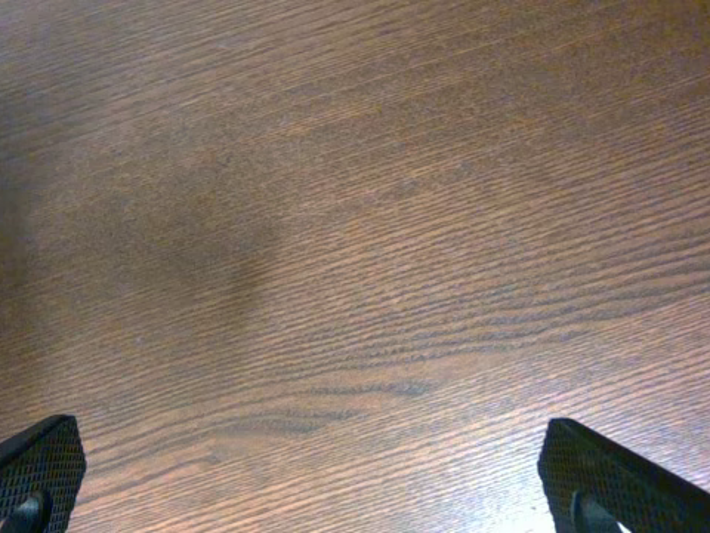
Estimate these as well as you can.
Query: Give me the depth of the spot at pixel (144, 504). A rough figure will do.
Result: ~20 centimeters
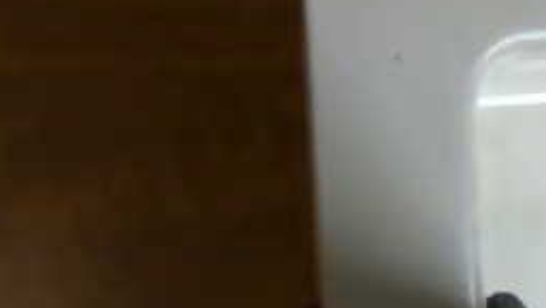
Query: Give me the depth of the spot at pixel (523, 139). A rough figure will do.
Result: ~13 centimeters
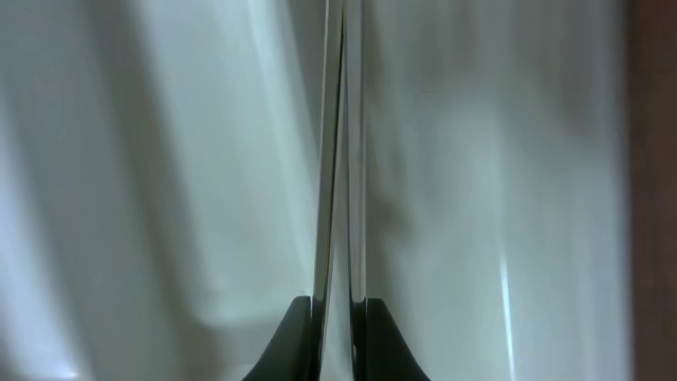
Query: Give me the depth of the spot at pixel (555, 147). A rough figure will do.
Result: ~18 centimeters
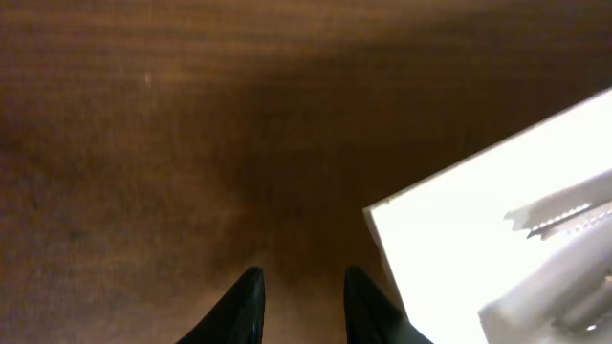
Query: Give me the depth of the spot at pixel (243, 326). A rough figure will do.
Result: ~7 centimeters
